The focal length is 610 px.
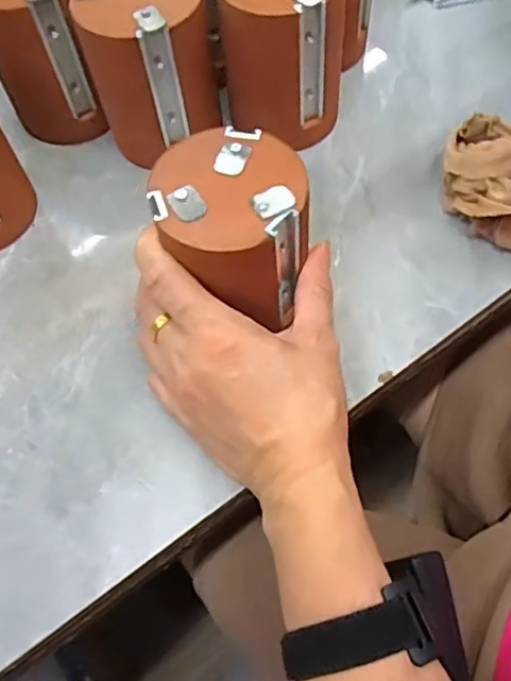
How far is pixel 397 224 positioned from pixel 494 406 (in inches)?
5.92

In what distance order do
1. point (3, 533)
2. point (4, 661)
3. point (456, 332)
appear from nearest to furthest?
point (4, 661) → point (3, 533) → point (456, 332)

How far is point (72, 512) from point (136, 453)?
4.7 centimetres

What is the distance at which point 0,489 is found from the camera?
0.341 metres

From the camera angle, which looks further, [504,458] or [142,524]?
[504,458]

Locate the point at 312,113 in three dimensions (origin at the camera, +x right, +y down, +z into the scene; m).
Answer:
(0.041, -0.153, 0.440)

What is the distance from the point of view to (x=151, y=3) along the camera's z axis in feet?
1.269

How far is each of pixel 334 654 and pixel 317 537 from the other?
4.9cm

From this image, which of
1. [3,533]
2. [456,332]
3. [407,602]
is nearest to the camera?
[407,602]

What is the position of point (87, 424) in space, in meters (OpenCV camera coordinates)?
(-0.098, 0.051, 0.359)

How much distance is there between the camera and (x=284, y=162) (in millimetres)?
315

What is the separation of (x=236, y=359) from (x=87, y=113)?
25.6 cm

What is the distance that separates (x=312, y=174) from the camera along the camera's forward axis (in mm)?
443

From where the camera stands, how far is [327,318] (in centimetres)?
32.8

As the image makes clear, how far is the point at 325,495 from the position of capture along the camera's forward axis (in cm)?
27.5

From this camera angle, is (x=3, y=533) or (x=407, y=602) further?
(x=3, y=533)

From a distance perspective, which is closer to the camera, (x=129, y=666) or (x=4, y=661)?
(x=4, y=661)

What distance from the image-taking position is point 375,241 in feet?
1.351

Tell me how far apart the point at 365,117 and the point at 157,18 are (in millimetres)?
170

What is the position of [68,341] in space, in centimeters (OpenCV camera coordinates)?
(-11.5, 0.3, 38.4)

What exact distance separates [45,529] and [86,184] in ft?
0.791

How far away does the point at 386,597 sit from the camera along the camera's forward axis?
0.830 feet

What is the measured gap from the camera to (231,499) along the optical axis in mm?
331
